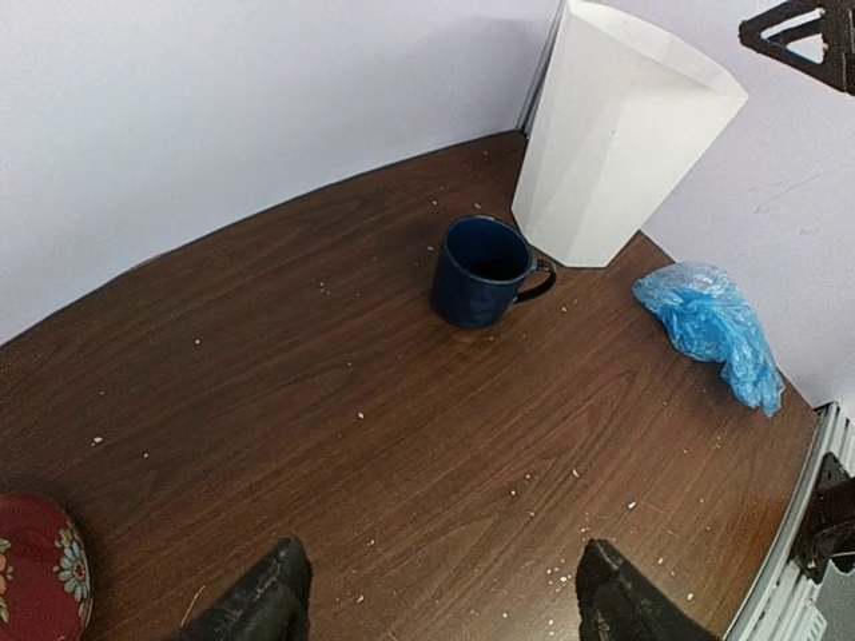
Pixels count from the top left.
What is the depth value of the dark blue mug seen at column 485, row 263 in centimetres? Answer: 47.6
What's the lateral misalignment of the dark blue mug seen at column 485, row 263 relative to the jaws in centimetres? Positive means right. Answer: 4.5
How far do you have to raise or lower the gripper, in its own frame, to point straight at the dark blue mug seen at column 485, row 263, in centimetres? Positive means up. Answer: -4.1
